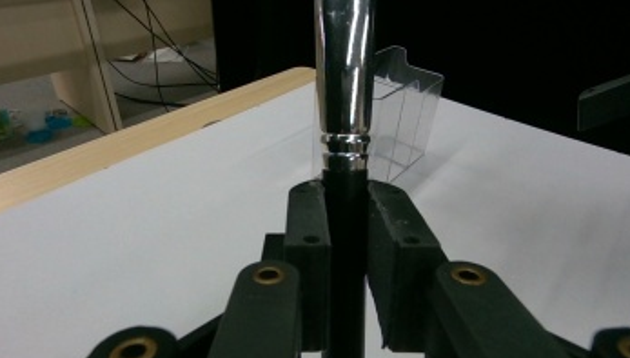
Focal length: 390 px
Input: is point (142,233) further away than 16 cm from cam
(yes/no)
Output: Yes.
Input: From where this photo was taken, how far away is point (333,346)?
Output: 9.1 cm.
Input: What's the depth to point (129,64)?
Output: 223.0 cm.
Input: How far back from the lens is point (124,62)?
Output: 223.2 cm.
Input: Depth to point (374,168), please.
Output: 33.2 cm.
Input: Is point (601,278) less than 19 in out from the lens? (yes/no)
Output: Yes.
